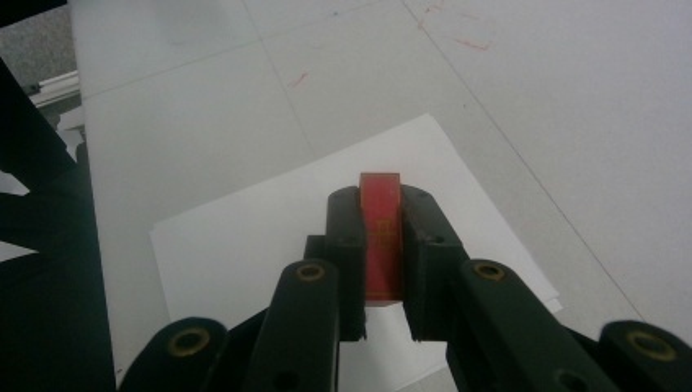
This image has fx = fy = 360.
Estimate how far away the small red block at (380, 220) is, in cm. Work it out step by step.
Physical size ≈ 3.5 cm
Opposite edges: (379, 173), (383, 302)
Size in pixels = √((383 − 379)² + (302 − 173)²) = 129 px
Distance from the camera = focal length × physical size ÷ size in pixels = 360 × 3.5 ÷ 129 = 9.8 cm
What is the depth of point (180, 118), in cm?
19.0
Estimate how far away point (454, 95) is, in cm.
18.9
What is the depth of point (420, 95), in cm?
19.0
